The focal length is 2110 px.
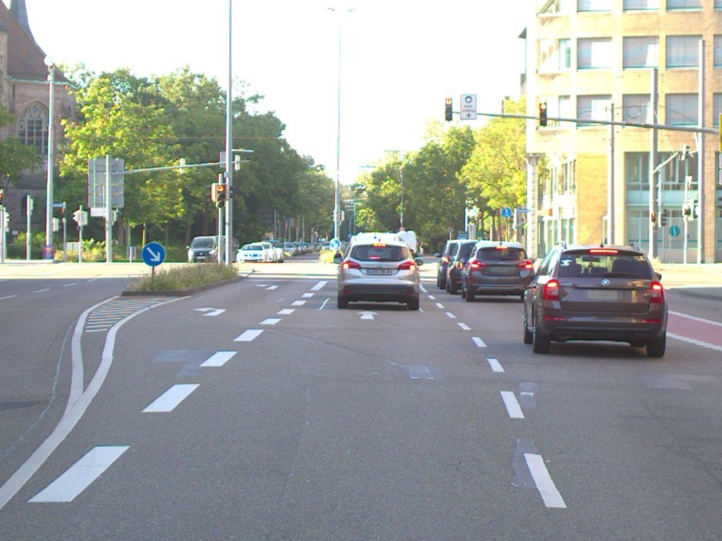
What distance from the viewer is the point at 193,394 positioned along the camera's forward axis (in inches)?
777

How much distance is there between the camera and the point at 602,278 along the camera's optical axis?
26519 mm

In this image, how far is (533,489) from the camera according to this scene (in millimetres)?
13200

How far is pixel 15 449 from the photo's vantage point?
602 inches

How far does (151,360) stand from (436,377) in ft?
13.4

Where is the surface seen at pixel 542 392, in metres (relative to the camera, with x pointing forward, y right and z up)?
(20.58, 1.77, -1.19)

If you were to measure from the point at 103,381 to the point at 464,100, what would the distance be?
52553mm

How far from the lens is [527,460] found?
14.8 metres

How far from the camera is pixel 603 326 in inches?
1041

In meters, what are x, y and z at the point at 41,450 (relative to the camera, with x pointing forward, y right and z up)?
(15.06, -2.28, -1.28)

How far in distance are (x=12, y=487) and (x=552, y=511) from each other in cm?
338

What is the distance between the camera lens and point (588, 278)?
26591 millimetres

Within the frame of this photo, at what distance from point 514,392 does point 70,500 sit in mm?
8776

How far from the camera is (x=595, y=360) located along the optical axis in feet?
86.3

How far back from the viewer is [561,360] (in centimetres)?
2594

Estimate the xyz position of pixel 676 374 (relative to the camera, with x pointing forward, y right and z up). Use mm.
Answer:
(24002, 3594, -1182)

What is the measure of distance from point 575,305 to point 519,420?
8.88 metres
